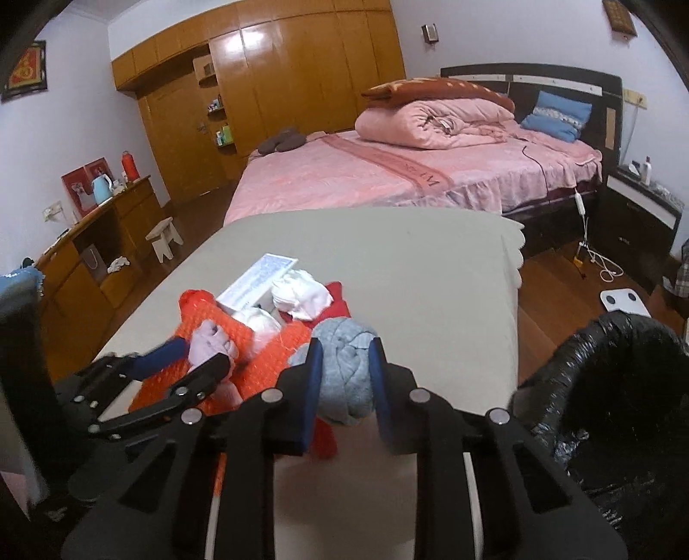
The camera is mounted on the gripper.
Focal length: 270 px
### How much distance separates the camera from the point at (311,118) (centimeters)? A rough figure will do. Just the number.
272

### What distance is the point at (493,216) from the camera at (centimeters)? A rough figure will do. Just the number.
39

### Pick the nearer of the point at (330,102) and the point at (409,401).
point at (409,401)

